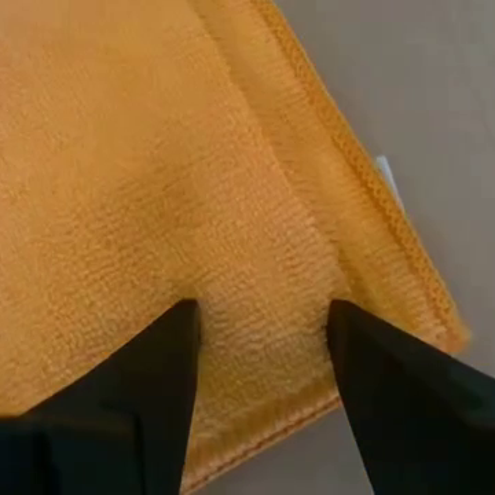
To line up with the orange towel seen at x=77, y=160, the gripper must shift left.
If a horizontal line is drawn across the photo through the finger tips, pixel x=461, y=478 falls below it.
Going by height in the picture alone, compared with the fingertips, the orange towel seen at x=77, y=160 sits higher.
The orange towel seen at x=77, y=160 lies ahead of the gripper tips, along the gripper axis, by 2.1 cm.
